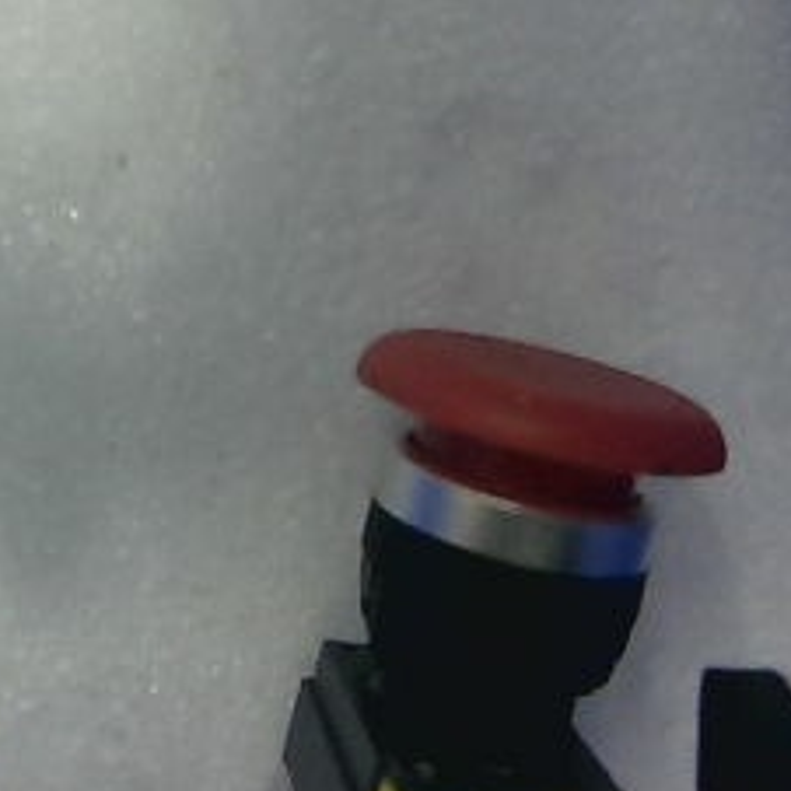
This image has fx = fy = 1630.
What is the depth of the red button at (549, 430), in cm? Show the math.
Actual span ≈ 3.6 cm
Opposite edges: (363, 377), (703, 474)
Span in the image = √((703 - 363)² + (474 - 377)²) = 354 px
Distance from the camera = focal length · actual span / span in the image = 1630 · 3.6 / 354 = 16.6 cm
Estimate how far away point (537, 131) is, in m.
0.199
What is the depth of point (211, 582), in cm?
20.5
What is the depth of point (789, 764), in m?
0.124
